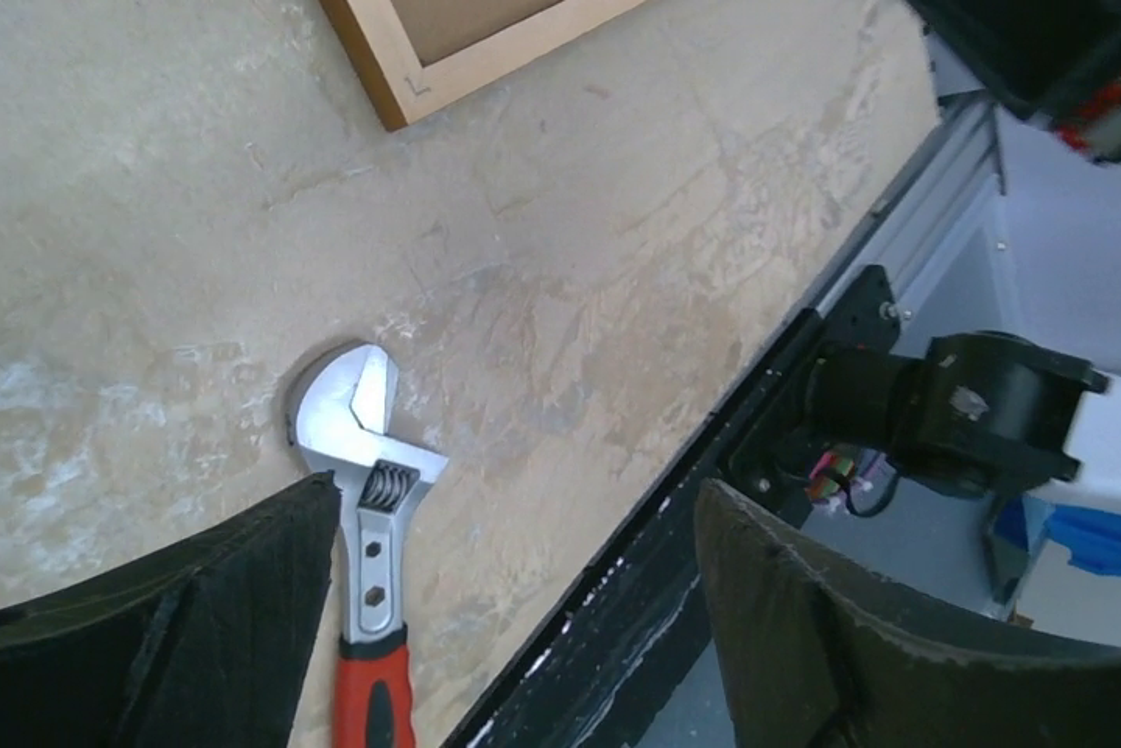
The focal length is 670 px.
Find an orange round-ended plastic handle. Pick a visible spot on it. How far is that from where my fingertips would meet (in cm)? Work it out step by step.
Where the fingertips would meet: pixel (517, 490), depth ≈ 14.8 cm
Orange round-ended plastic handle: pixel (371, 705), depth ≈ 27.7 cm
Forward = object depth - fingertip depth = 27.7 - 14.8 = 12.9 cm
Right of the fingertips ≈ -6.8 cm
Down from the fingertips ≈ 11.1 cm
Distance = √(forward² + right² + down²) = √(12.9² + (-6.8)² + 11.1²) = 18.3 cm
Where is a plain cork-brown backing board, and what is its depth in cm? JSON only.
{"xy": [481, 39], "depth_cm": 26.3}
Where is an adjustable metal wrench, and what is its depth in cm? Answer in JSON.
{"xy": [385, 471], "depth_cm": 26.6}
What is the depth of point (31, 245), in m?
0.20
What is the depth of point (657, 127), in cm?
33.7
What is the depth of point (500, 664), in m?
0.33
